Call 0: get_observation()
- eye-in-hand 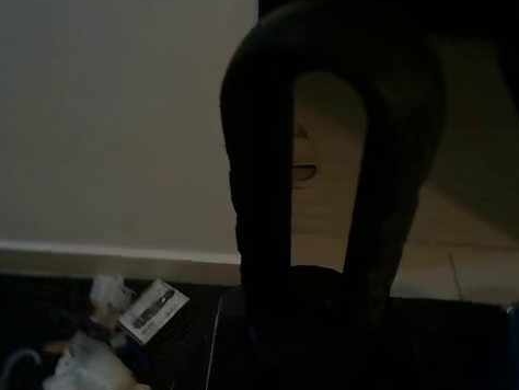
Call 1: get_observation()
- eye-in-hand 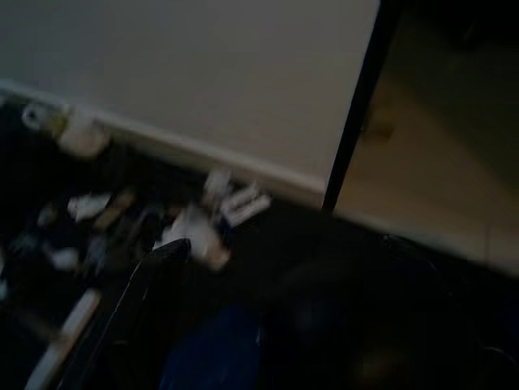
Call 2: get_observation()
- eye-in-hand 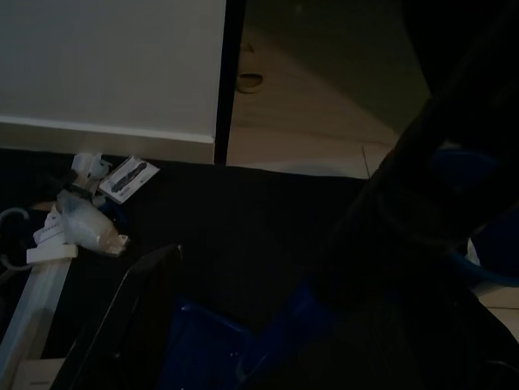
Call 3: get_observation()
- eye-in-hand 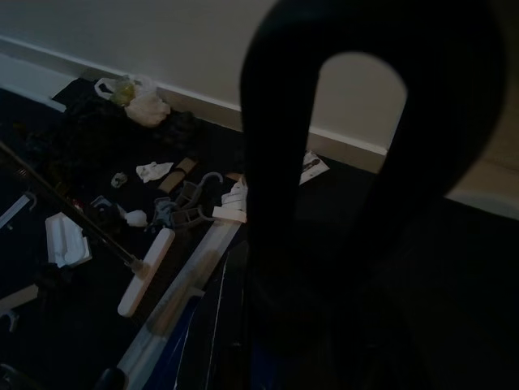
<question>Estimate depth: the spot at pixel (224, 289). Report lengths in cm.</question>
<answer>7.8 centimeters</answer>
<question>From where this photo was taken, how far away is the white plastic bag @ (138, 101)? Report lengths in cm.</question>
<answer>94.8 centimeters</answer>
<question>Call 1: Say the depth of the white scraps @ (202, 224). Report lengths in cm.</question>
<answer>77.0 centimeters</answer>
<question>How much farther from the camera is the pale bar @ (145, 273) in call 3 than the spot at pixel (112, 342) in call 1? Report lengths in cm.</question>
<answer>56.9 centimeters</answer>
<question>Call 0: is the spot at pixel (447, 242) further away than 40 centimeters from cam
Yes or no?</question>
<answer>yes</answer>
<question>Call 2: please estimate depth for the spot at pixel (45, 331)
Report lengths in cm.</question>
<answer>59.6 centimeters</answer>
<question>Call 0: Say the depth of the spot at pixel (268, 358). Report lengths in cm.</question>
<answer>7.4 centimeters</answer>
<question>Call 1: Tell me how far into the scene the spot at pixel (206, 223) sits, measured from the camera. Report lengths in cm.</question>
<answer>77.6 centimeters</answer>
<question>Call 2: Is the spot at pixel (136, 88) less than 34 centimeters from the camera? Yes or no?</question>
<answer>no</answer>
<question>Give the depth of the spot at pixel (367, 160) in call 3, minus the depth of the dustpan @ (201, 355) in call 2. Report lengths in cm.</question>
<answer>18.6 centimeters</answer>
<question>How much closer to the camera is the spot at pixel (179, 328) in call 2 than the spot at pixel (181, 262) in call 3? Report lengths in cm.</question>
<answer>12.7 centimeters</answer>
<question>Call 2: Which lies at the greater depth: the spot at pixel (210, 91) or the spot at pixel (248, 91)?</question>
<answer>the spot at pixel (248, 91)</answer>
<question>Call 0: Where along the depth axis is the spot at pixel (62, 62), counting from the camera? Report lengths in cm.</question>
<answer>55.1 centimeters</answer>
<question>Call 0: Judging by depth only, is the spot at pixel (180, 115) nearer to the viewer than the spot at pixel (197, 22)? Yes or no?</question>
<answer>no</answer>
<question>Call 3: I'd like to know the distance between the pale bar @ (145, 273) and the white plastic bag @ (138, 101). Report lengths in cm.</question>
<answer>53.9 centimeters</answer>
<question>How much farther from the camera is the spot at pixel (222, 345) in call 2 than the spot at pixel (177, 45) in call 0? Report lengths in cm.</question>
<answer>10.7 centimeters</answer>
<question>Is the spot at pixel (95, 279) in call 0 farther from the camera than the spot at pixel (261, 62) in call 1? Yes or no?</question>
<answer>yes</answer>
